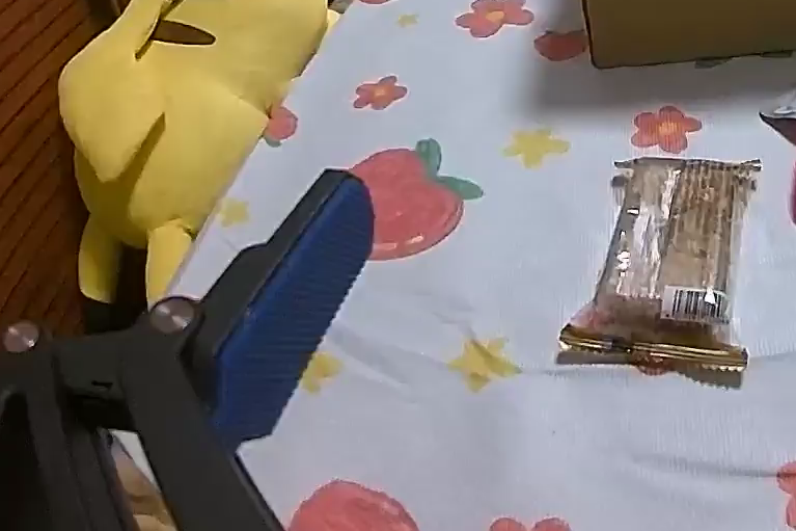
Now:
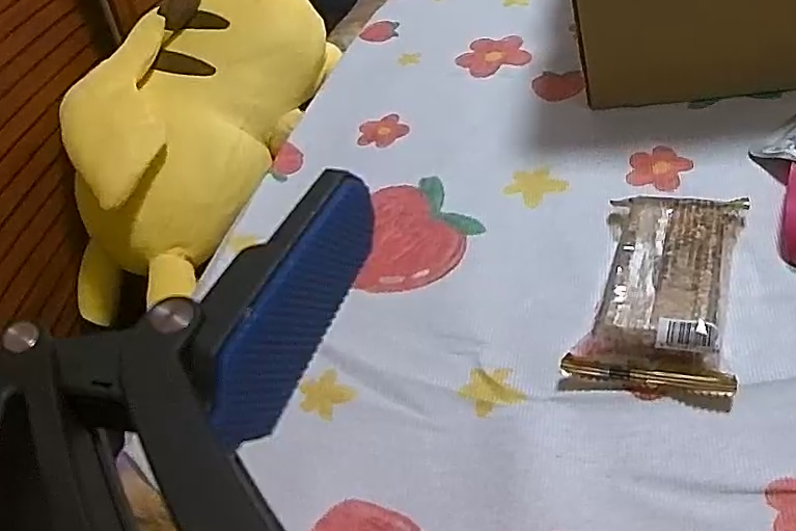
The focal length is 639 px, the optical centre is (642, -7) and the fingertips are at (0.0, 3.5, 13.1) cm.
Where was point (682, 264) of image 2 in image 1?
[689, 228]
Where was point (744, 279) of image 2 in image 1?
[755, 244]
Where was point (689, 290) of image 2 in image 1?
[697, 256]
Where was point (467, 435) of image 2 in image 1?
[459, 411]
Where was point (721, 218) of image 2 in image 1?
[731, 180]
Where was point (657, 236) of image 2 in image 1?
[663, 199]
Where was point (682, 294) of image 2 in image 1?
[689, 260]
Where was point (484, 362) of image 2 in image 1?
[477, 331]
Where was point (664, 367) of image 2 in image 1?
[670, 339]
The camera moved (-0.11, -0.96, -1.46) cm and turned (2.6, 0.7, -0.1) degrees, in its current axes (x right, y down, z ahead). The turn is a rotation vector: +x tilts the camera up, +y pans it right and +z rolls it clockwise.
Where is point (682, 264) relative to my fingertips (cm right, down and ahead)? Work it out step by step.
Same point in image 1: (689, 228)
Lens distortion: too large to triangulate
Estimated depth ~ 23.7 cm
Right of the camera ~ 1.6 cm
Down from the camera ~ 10.7 cm
From the fingertips = (right, down, depth) - fingertips = (1.6, 10.7, 23.7) - (0.0, 3.5, 13.1) = (1.6, 7.2, 10.6) cm
If I closed now, would that point be between the fingertips? no
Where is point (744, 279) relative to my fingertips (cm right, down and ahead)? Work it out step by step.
Same point in image 1: (755, 244)
Lens distortion: too large to triangulate
Estimated depth ~ 25.2 cm
Right of the camera ~ 4.4 cm
Down from the camera ~ 12.2 cm
From the fingertips = (right, down, depth) - fingertips = (4.4, 12.2, 25.2) - (0.0, 3.5, 13.1) = (4.4, 8.7, 12.1) cm
If I closed now, would that point be between the fingertips? no
